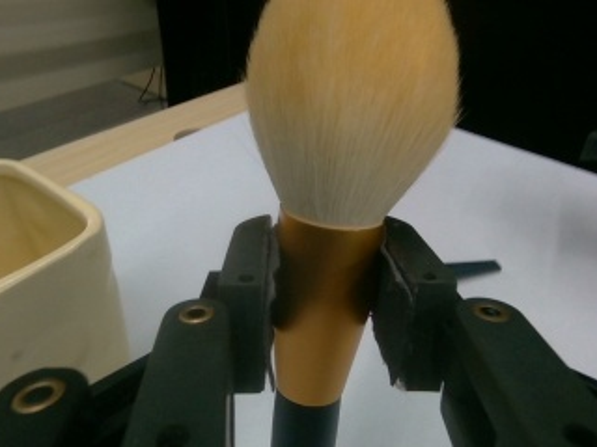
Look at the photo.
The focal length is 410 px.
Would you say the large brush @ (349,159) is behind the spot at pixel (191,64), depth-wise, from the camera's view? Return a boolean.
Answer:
False
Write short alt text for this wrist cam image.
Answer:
A black two-jaw gripper holds a fluffy makeup-style brush upright over a white tabletop.
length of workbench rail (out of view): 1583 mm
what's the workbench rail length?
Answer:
1583 mm
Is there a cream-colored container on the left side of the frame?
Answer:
Yes, a cream container is partly visible at the left edge.
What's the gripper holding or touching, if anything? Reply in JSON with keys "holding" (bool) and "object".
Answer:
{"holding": true, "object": "fluffy brush with a gold and black handle"}
